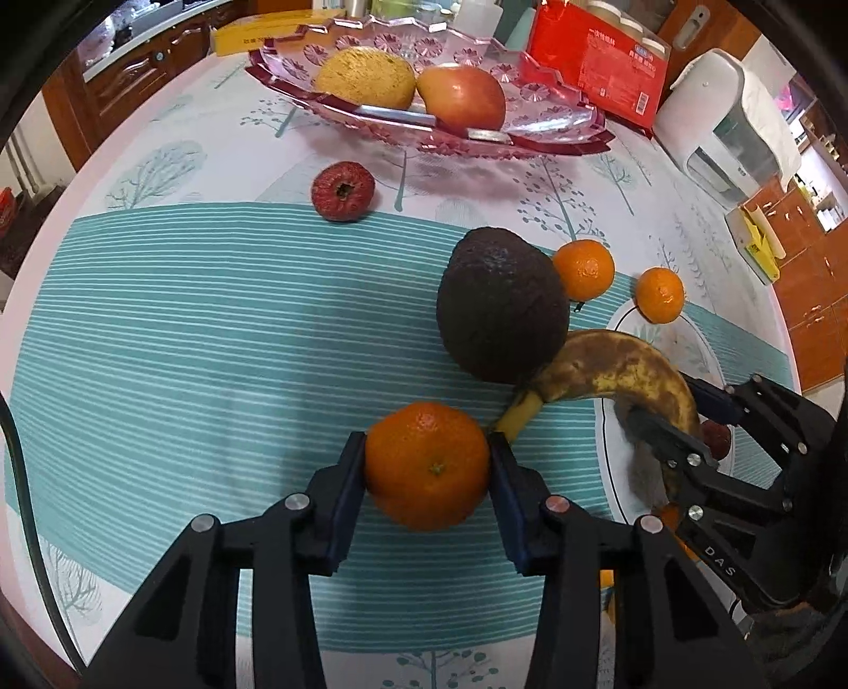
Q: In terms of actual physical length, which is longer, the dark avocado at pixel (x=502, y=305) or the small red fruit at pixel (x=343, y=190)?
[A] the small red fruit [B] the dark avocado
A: [B]
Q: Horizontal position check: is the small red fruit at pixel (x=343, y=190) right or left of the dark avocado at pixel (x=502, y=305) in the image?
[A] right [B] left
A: [B]
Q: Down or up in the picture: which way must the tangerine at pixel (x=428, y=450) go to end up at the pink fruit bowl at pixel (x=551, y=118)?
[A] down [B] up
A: [B]
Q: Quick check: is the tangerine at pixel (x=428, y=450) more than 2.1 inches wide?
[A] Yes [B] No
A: [B]
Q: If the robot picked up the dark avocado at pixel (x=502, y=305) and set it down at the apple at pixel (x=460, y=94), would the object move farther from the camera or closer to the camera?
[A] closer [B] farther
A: [B]
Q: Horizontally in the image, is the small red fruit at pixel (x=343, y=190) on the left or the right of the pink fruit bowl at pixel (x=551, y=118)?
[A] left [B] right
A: [A]
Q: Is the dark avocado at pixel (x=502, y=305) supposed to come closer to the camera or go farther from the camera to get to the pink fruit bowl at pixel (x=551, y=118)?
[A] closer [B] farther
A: [B]
